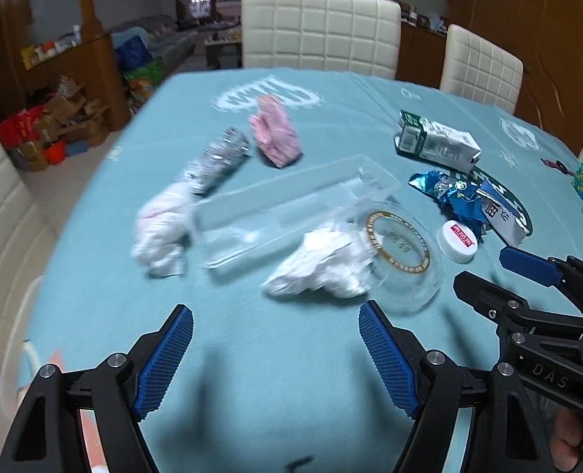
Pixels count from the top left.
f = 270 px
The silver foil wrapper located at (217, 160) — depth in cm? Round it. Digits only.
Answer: 22
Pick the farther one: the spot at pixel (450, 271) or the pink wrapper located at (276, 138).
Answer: pink wrapper located at (276, 138)
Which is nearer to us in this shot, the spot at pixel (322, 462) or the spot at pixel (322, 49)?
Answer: spot at pixel (322, 462)
